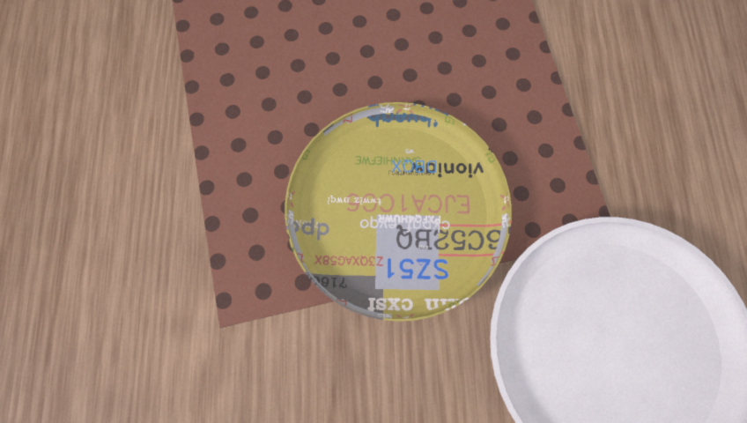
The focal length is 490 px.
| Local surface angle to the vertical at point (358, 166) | 90° |
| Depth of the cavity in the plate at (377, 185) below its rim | 11 mm |
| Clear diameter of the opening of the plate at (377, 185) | 133 mm |
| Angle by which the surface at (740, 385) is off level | 42° |
